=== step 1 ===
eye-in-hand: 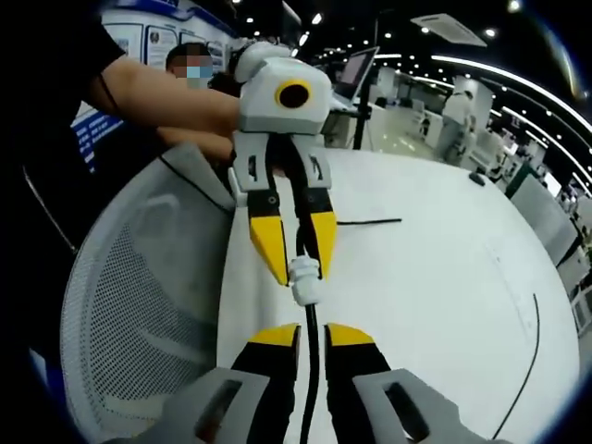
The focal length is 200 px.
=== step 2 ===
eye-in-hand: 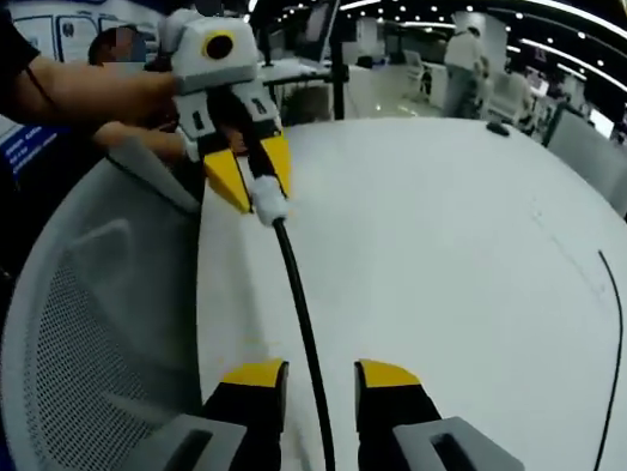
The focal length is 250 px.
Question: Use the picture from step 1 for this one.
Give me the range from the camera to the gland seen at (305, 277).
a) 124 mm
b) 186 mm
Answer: a)

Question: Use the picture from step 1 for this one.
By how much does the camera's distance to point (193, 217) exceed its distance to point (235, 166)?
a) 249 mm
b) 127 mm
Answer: b)

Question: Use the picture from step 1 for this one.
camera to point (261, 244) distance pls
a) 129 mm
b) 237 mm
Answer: a)

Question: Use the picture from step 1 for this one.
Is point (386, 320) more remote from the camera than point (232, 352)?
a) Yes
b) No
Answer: a)

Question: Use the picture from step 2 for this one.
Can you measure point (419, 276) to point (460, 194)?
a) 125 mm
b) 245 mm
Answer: b)

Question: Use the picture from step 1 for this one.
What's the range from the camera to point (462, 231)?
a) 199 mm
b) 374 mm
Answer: b)

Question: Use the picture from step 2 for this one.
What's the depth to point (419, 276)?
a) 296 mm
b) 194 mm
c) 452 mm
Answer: a)

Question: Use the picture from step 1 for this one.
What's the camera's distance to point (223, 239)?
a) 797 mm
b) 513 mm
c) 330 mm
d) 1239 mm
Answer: c)

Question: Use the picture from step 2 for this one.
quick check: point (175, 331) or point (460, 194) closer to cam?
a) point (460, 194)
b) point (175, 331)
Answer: b)

